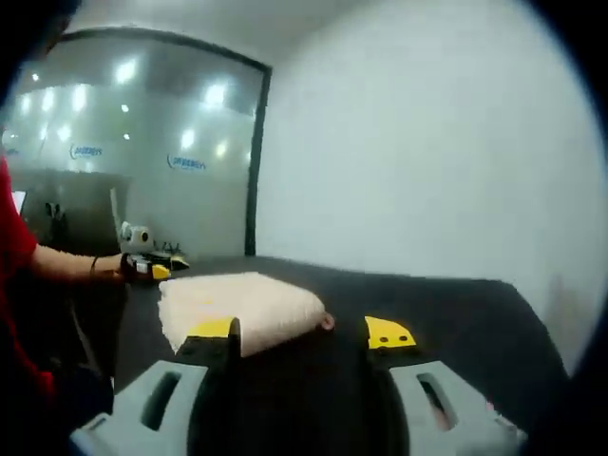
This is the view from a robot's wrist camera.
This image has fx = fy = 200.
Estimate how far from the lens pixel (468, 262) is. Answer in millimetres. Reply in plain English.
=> Pixel (468, 262) sits 416 mm from the camera.
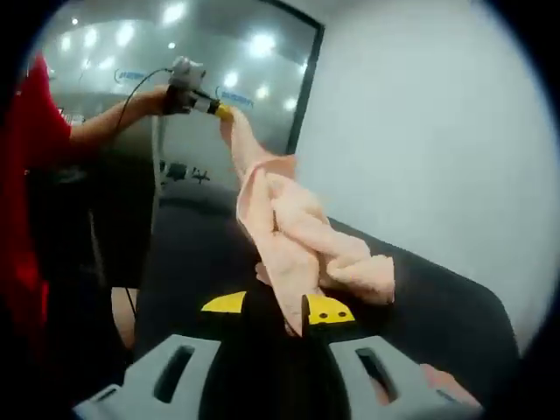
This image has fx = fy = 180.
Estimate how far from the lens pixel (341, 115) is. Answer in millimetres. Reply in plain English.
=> Pixel (341, 115) sits 855 mm from the camera.
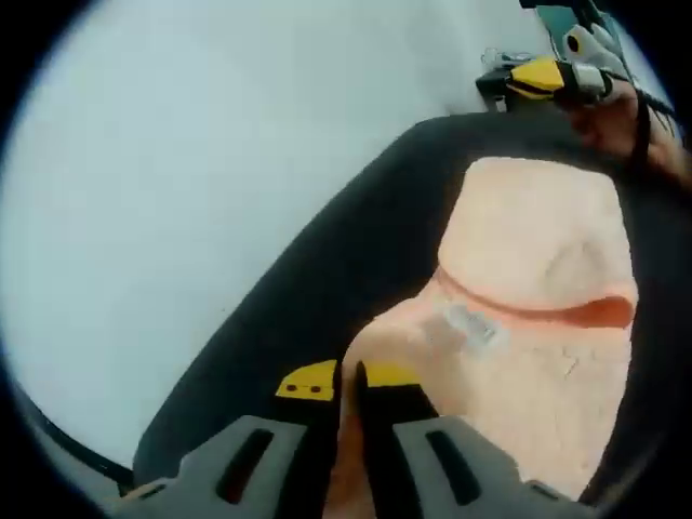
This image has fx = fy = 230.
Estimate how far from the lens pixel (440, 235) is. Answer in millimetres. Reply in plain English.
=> Pixel (440, 235) sits 215 mm from the camera.
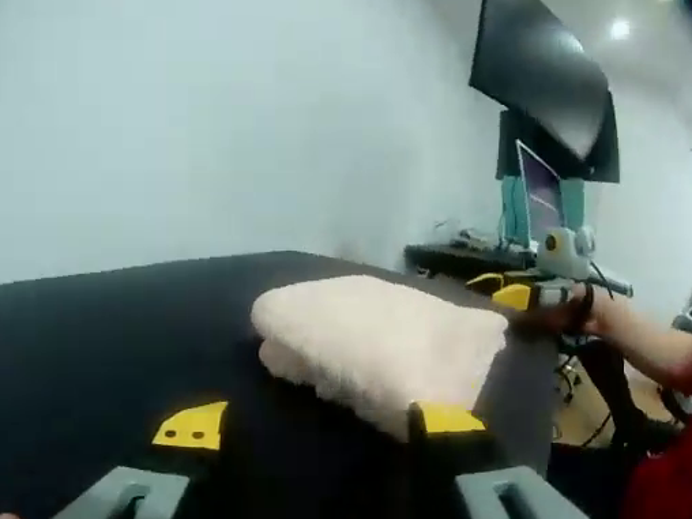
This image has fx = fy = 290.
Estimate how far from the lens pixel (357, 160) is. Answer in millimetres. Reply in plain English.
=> Pixel (357, 160) sits 927 mm from the camera.
